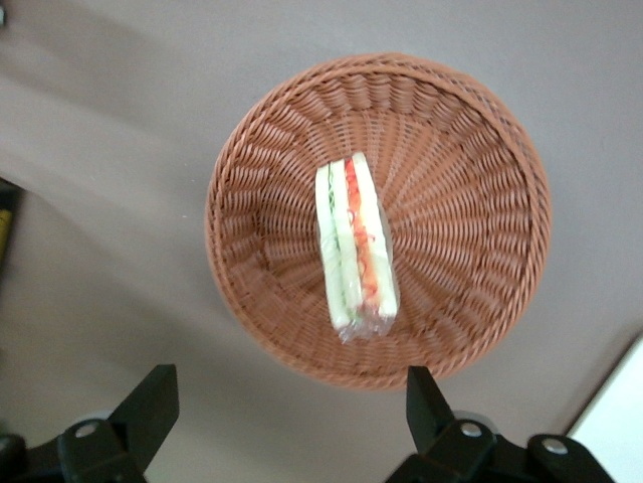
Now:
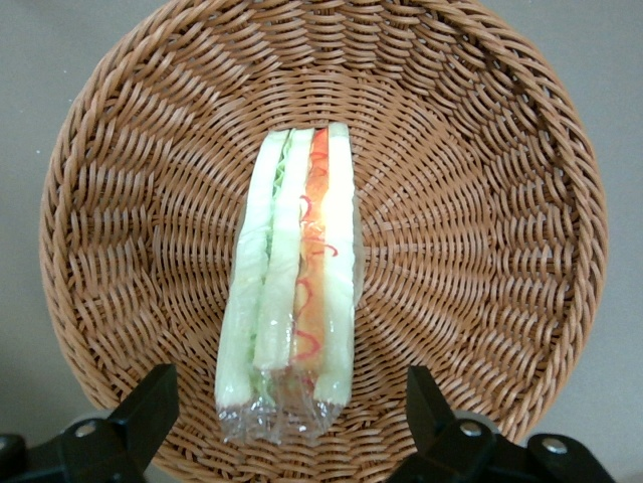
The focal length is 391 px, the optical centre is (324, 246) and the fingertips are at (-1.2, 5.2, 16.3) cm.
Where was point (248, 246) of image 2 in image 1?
[327, 247]
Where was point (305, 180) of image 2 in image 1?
[347, 198]
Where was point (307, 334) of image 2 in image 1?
[368, 286]
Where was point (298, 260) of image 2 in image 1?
[355, 248]
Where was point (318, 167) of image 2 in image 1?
[353, 186]
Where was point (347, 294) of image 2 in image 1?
[384, 260]
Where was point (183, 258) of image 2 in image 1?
[277, 229]
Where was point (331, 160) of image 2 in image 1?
[358, 180]
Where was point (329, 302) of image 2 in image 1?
[375, 267]
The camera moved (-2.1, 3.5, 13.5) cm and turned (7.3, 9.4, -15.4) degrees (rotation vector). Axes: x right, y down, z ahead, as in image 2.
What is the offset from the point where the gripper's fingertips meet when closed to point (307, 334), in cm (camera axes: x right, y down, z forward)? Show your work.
Match in image 1: (368, 286)
Lens distortion: small
With the camera's turn undone = (368, 286) rotated by (-7.3, -9.4, 15.4) degrees = (285, 338)
Shift in x = 285 − 307 = -22 px
Pixels from centre = 285 − 324 = -39 px
Depth = (focal length × move right − pixels from centre × move ahead) / shift = (391 × (-2.1) − (-39) × 13.5) / (-22) = (-821.1 − (-526.5)) / (-22) = -294.6 / (-22) = 13.4 cm
Right of the camera = (x − centre x) × depth / focal length = (307 − 324) × 13.4 / 391 = -0.6 cm
Down from the camera = (y − centre y) × depth / focal length = (334 − 246) × 13.4 / 391 = 3.0 cm
Offset = (right, down, depth) − fingertips = (-0.6, 3.0, 13.4) − (-1.2, 5.2, 16.3) = (0.6, -2.2, -2.9) cm
Would the fingertips close on that exact spot? no
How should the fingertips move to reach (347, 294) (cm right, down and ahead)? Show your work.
Match in image 1: (384, 260)
Lens distortion: small
With the camera's turn undone = (384, 260) rotated by (-7.3, -9.4, 15.4) degrees = (308, 316)
Shift in x = 308 − 347 = -39 px
Pixels from centre = 308 − 324 = -16 px
Depth = (focal length × move right − pixels from centre × move ahead) / shift = (391 × (-2.1) − (-16) × 13.5) / (-39) = (-821.1 − (-216)) / (-39) = -605.1 / (-39) = 15.5 cm
Right of the camera = (x − centre x) × depth / focal length = (347 − 324) × 15.5 / 391 = 0.9 cm
Down from the camera = (y − centre y) × depth / focal length = (294 − 246) × 15.5 / 391 = 1.9 cm
Offset = (right, down, depth) − fingertips = (0.9, 1.9, 15.5) − (-1.2, 5.2, 16.3) = (2.1, -3.3, -0.8) cm
Would the fingertips close on that exact spot? no
